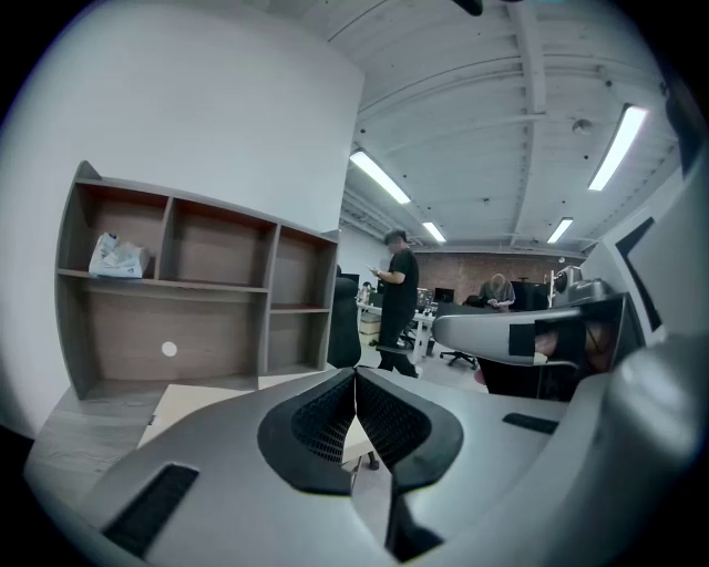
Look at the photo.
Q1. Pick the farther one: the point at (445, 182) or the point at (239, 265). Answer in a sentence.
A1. Of the two, the point at (445, 182) and the point at (239, 265), the farther is the point at (445, 182).

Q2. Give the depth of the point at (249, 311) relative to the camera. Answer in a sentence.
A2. The distance between the lens and the point at (249, 311) is 1.8 ft.

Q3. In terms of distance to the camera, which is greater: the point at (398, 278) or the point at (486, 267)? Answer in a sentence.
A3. Between the point at (486, 267) and the point at (398, 278), the one that lies farther from the camera is the point at (486, 267).

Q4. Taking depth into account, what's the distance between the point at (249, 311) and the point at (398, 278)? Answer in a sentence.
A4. The actual distance between the point at (249, 311) and the point at (398, 278) is close to 4.0 ft.

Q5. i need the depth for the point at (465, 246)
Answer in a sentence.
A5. The estimated depth of the point at (465, 246) from the camera is 13.8 ft.

